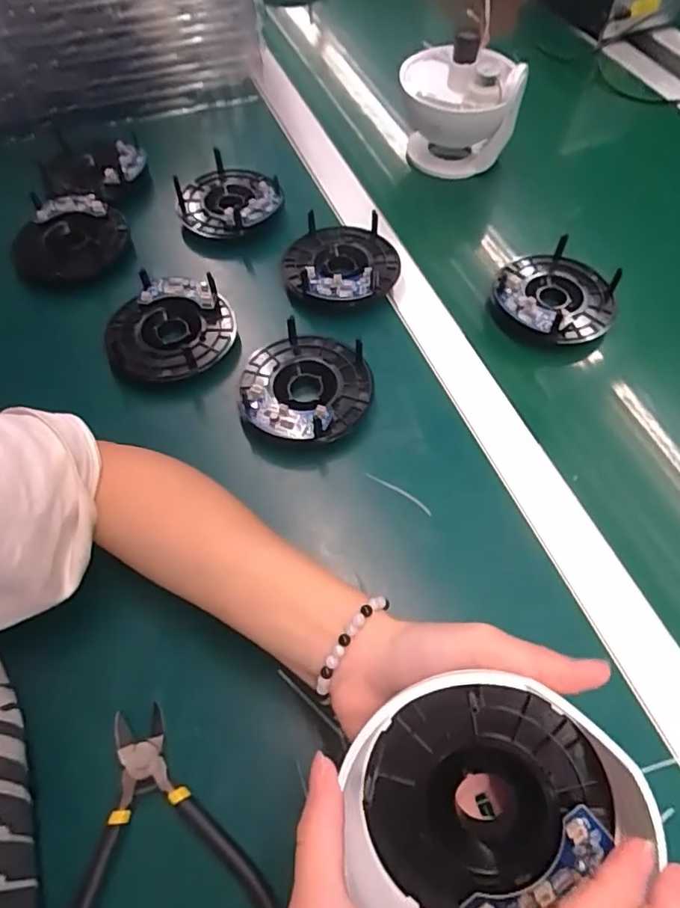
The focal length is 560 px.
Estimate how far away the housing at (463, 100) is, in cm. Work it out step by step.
Opposite edges: (455, 37), (455, 180)
Actual size ≈ 14.5 cm
Size in the image = 180 - 37 = 143 px
Distance from the camera = focal length · actual size / size in the image = 560 · 14.5 / 143 = 56.8 cm
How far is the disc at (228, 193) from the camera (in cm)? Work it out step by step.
Opposite edges: (175, 193), (283, 194)
Actual size ≈ 10.3 cm
Size in the image = √((283 - 175)² + (194 - 193)²) = 108 px
Distance from the camera = focal length · actual size / size in the image = 560 · 10.3 / 108 = 53.4 cm
